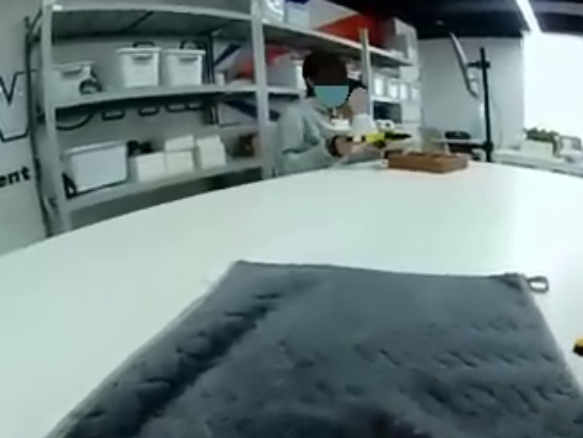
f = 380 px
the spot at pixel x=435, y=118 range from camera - 6.11 metres.
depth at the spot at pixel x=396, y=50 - 4.86 metres.
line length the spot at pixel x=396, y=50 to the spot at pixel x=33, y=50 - 4.45 metres.
